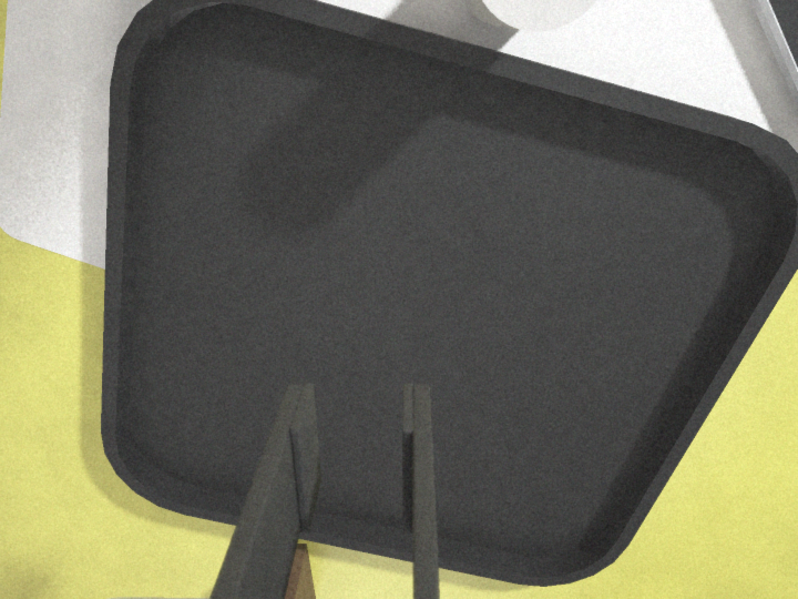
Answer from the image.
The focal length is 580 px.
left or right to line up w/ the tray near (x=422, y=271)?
The tray near (x=422, y=271)? right.
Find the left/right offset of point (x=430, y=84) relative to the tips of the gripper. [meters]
0.016 m right, roughly.
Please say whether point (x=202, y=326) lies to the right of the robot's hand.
no
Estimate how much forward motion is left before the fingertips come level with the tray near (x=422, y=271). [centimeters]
Around 12.9 cm forward.
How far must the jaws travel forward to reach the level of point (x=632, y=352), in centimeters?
13.0 cm from the fingertips.
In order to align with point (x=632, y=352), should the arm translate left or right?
Hmm, right.
